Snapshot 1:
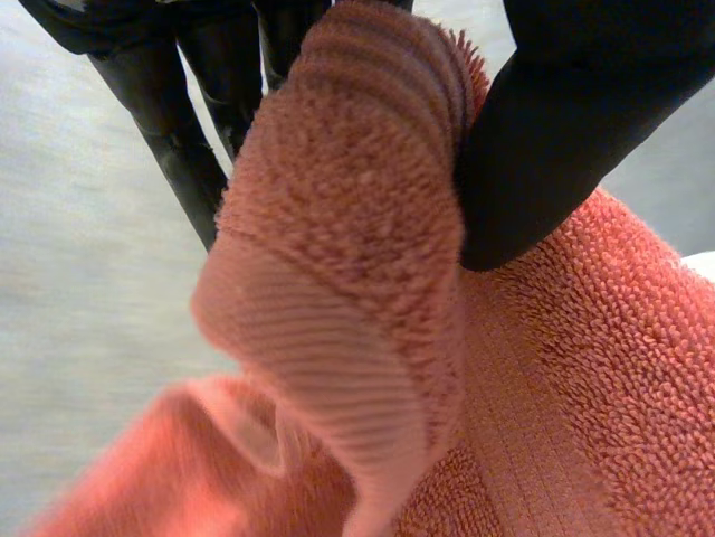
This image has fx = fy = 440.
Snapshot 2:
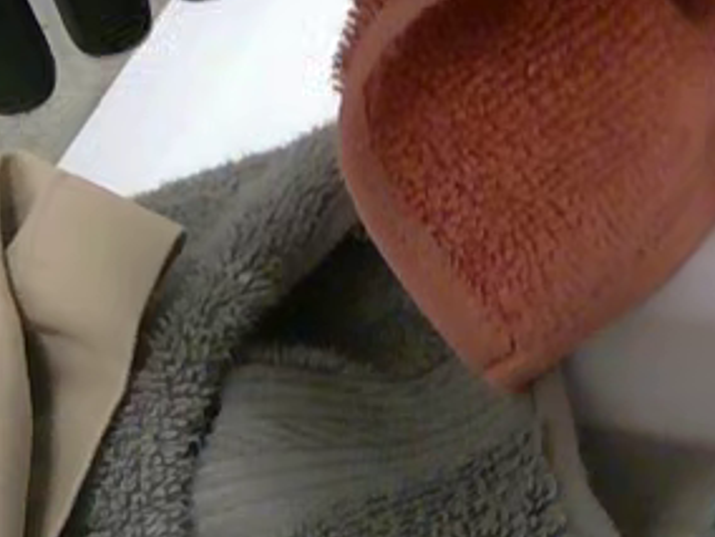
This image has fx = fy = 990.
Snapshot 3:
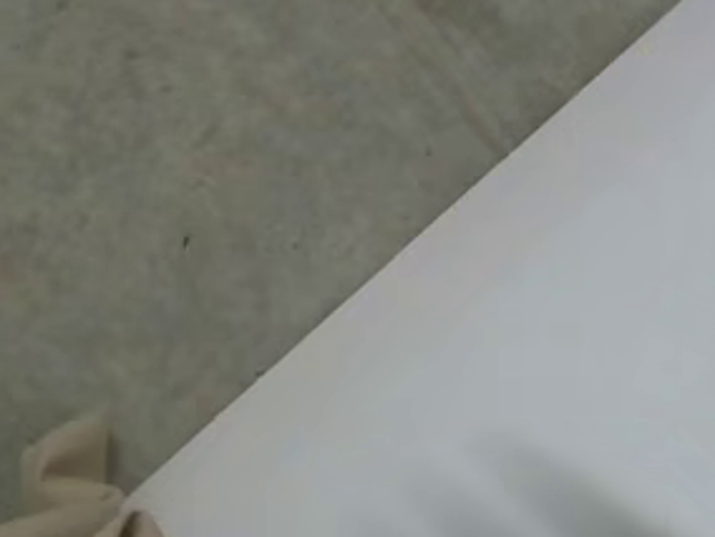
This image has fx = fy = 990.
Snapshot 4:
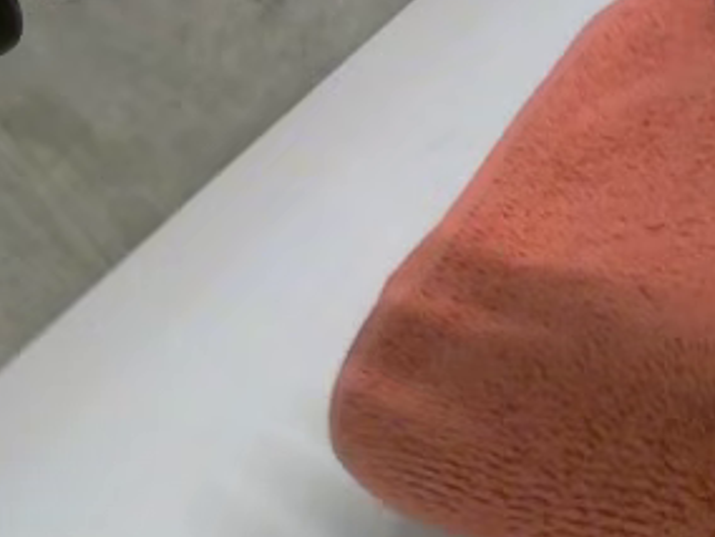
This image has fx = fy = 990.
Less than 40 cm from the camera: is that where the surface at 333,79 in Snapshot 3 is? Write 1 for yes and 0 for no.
0

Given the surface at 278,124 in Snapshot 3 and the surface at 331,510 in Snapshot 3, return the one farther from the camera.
surface at 278,124 in Snapshot 3

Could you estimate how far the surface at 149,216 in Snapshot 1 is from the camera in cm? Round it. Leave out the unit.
60

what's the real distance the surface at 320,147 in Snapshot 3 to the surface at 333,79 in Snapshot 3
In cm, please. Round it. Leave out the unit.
5

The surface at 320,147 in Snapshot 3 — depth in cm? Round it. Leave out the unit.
65

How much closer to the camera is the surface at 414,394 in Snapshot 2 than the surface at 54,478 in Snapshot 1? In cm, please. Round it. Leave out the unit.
35

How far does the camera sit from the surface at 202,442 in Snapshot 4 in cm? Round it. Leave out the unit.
37

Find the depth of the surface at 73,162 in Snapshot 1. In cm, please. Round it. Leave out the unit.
57

